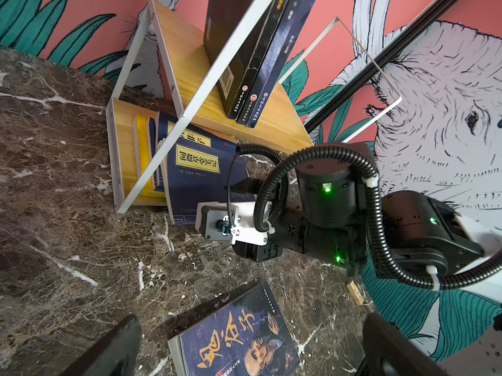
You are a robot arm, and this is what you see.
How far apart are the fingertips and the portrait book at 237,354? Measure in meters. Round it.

0.31 m

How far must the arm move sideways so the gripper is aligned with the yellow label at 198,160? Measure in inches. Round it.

left: 3 in

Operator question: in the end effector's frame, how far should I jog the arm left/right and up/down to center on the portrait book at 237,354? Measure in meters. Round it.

left: 0.02 m and down: 0.27 m

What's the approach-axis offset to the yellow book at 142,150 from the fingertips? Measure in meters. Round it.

0.30 m

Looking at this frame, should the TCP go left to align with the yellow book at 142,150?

yes

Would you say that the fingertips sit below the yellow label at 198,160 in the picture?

yes

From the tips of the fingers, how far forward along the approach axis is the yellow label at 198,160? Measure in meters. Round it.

0.32 m

